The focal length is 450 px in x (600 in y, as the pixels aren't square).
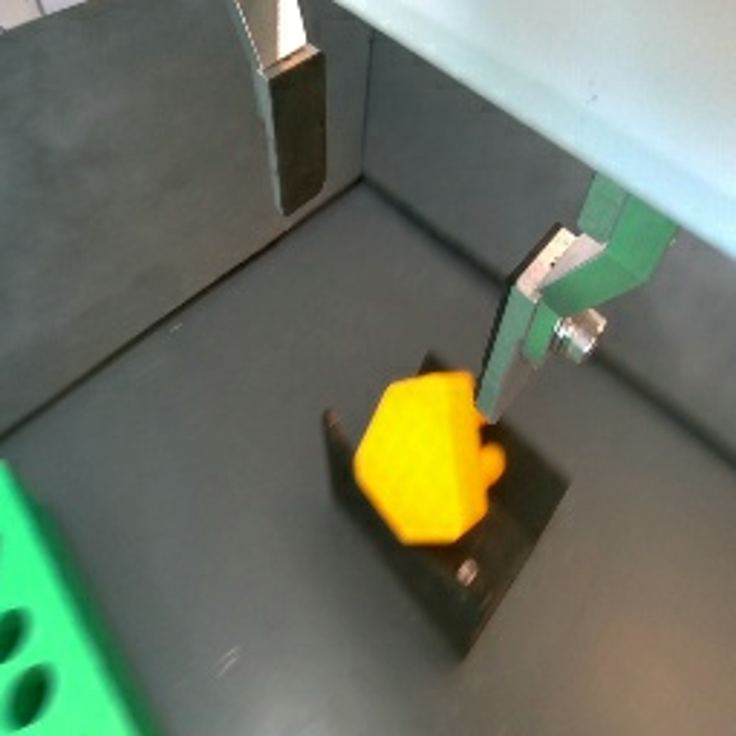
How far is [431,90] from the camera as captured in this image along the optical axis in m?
0.47

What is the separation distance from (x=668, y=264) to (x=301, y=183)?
32.6cm

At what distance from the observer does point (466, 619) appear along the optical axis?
0.787 feet

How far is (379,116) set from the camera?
1.664 ft

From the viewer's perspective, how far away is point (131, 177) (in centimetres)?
39.6

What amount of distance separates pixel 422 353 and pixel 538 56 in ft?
1.07

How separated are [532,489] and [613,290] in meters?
0.23

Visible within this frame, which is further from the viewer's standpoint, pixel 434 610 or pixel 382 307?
pixel 382 307

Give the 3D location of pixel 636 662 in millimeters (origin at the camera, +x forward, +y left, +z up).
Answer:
(270, -160, -132)

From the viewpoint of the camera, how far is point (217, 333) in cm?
41.0

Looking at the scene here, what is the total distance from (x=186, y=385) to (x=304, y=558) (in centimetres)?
16.0

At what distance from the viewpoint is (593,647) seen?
10.79 inches

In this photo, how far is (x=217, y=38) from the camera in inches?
17.05

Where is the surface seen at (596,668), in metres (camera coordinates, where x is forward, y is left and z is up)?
(0.269, -0.135, -0.134)

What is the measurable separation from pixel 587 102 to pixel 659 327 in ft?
1.16

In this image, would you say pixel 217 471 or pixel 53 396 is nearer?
pixel 217 471

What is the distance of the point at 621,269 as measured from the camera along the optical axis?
91mm

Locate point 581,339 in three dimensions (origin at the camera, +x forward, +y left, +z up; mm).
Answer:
(104, -49, 5)

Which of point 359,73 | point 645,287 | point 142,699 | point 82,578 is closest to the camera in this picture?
point 142,699

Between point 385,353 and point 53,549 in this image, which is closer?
point 53,549

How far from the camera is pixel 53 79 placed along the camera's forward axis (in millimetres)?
367

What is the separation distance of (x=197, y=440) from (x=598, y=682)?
0.981 ft

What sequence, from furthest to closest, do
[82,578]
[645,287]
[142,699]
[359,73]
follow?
1. [359,73]
2. [645,287]
3. [82,578]
4. [142,699]
